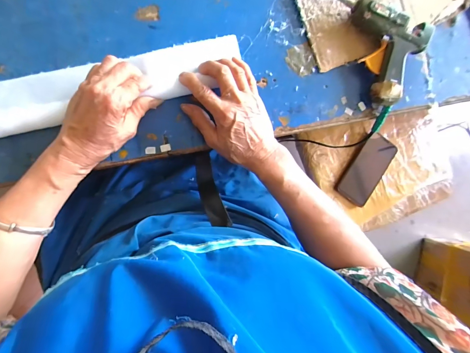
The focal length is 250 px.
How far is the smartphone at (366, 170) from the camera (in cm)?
58.7
